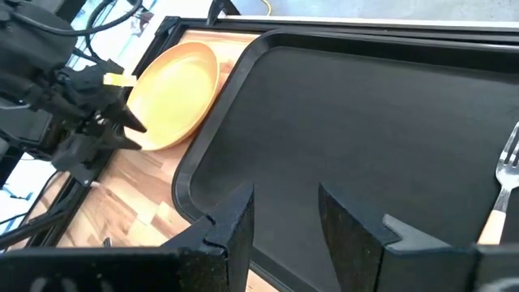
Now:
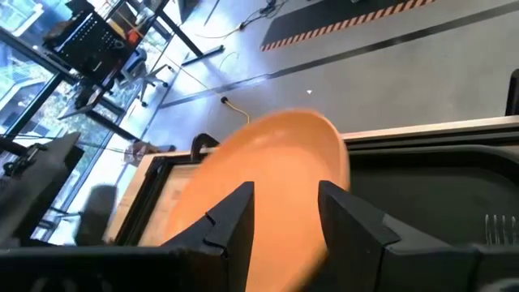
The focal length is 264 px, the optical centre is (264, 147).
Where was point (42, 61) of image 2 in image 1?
out of view
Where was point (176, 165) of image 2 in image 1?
[189, 28]
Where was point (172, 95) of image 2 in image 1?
out of view
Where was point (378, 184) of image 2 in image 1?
[408, 79]
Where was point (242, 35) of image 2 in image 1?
out of view
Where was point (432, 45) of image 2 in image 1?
out of view
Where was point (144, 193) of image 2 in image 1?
[153, 53]
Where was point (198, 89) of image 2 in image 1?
out of view
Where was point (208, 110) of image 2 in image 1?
out of view
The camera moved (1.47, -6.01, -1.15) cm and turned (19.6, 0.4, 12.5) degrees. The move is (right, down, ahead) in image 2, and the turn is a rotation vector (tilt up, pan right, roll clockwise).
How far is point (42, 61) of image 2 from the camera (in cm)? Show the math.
Match in image 1: out of view, so can't triangulate
Depth by eye ≈ 293.2 cm
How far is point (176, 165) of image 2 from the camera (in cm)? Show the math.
Match in image 1: (189, 28)
Lens distortion: small
With the camera's turn undone = (189, 28) rotated by (-19.6, -0.4, -12.5) degrees = (180, 142)
Parallax in y = 142 - 165 = -23 px
Pixels from centre = 142 - 147 = -5 px
Depth = (focal length * move down - pixels from centre * move ahead) / parallax = (264 * (-6.01) - (-5) * (-1.15)) / (-23) = (-1586.64 - 5.75) / (-23) = -1592.39 / (-23) = 69.2 cm
